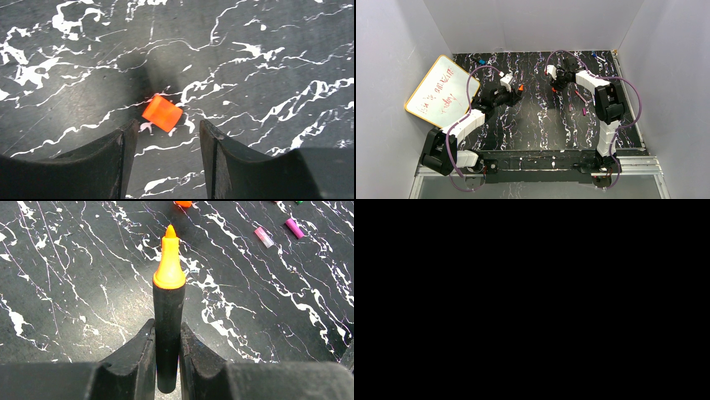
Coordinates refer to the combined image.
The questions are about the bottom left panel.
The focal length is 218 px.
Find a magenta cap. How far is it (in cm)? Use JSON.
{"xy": [294, 228], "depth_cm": 40.1}
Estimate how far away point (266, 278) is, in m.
0.358
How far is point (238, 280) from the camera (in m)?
0.340
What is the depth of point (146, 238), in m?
0.315
